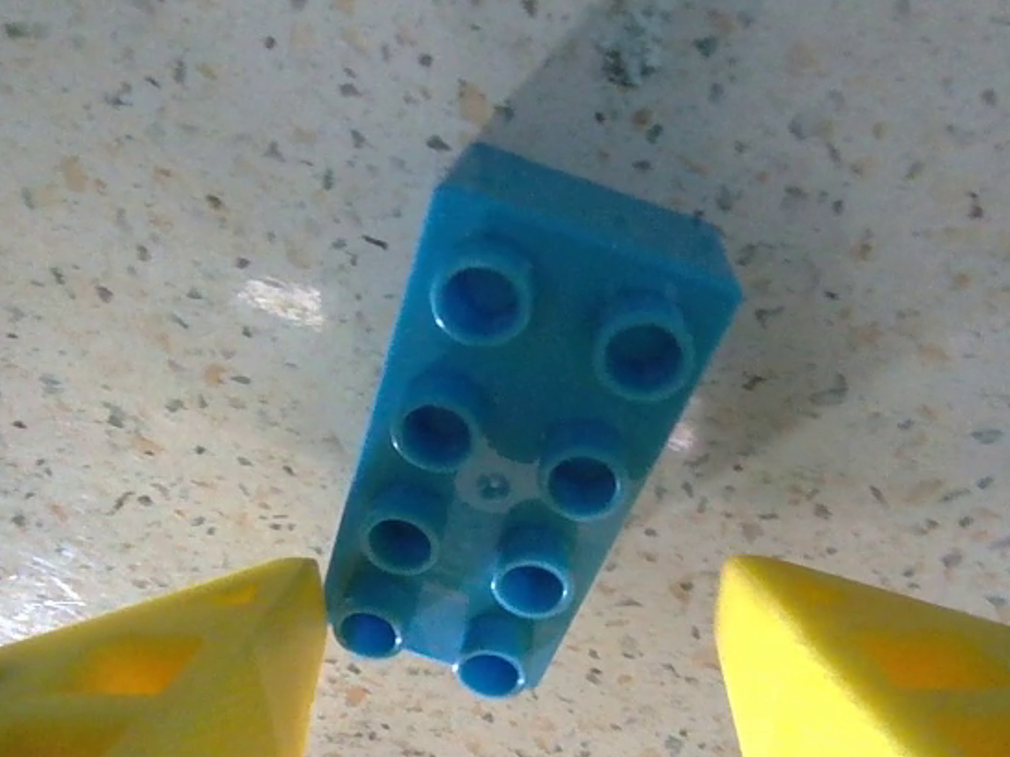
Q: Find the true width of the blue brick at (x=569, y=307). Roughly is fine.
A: Around 3 cm across.
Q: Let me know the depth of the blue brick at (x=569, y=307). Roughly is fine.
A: Its depth is about 7 cm.
